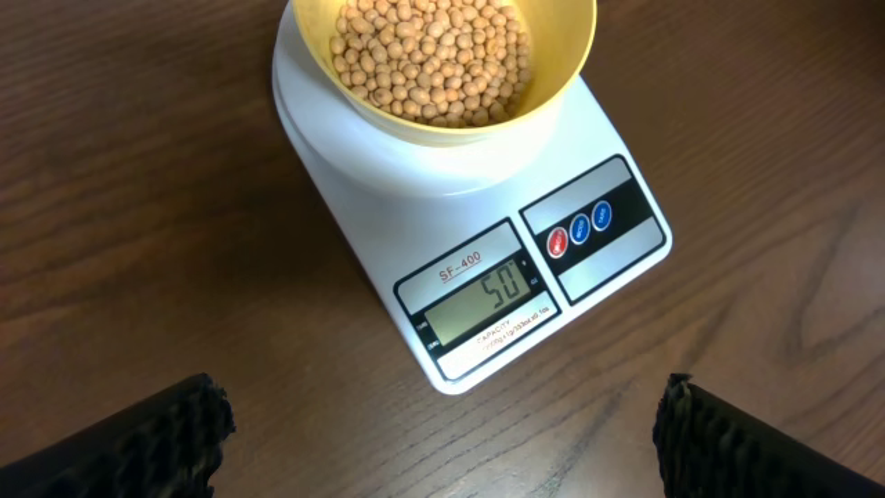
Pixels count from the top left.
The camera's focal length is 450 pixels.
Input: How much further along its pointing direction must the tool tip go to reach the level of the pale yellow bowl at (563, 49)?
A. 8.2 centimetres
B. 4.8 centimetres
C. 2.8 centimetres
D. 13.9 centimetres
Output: D
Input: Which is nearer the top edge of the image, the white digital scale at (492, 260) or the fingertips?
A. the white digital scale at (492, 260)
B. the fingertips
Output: A
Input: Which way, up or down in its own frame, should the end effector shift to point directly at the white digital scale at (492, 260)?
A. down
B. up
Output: A
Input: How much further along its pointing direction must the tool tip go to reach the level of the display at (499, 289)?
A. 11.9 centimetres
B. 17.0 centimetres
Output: A
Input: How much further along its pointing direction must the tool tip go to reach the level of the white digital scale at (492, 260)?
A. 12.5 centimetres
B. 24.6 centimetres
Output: A
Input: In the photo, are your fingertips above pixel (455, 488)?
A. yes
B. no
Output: A
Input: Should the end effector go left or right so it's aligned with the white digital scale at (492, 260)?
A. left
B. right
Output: B
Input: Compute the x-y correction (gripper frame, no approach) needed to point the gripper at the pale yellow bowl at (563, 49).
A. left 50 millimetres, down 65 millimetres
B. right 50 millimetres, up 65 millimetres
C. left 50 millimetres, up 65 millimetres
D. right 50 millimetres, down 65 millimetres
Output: B
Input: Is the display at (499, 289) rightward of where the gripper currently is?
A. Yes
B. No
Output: A
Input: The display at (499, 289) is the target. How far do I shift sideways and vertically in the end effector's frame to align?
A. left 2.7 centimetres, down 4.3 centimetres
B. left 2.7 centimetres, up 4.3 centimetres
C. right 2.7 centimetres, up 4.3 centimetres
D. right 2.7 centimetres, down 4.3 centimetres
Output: D
